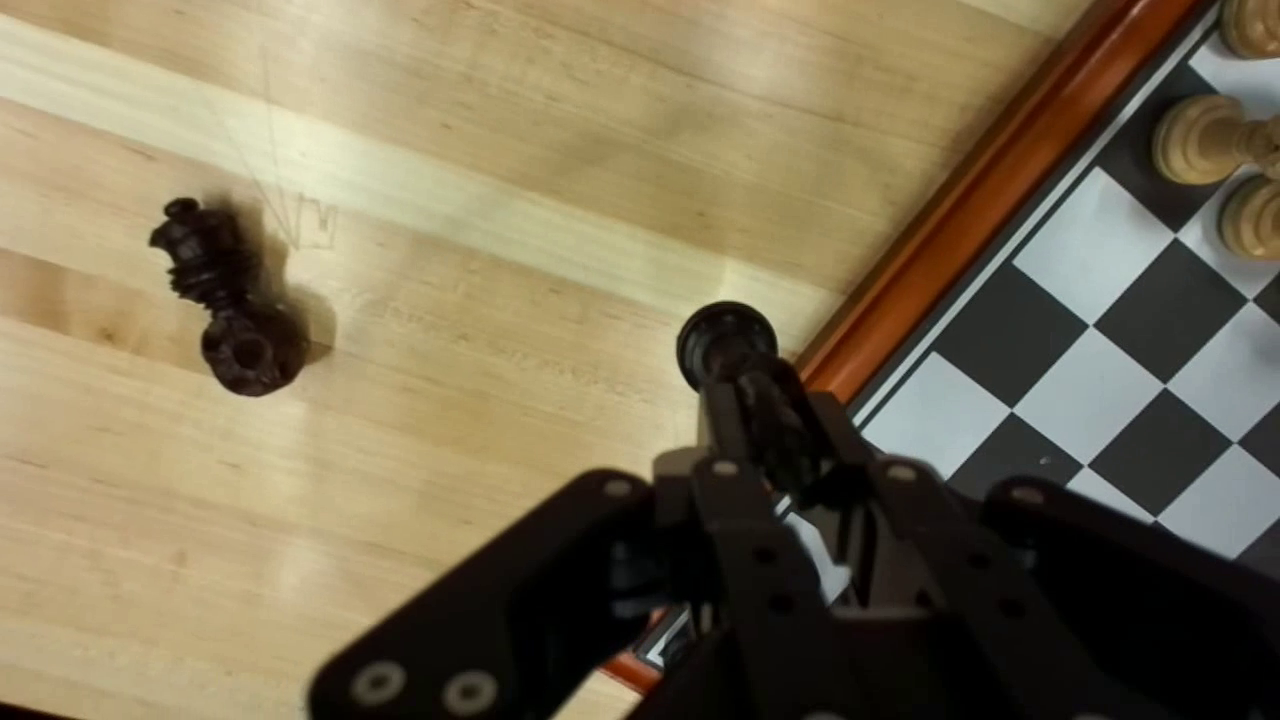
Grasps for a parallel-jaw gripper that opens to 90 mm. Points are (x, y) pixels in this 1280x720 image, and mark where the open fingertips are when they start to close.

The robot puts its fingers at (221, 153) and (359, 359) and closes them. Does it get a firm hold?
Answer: No

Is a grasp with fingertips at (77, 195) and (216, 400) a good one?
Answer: No

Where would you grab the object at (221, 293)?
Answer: [[184, 314], [298, 267]]

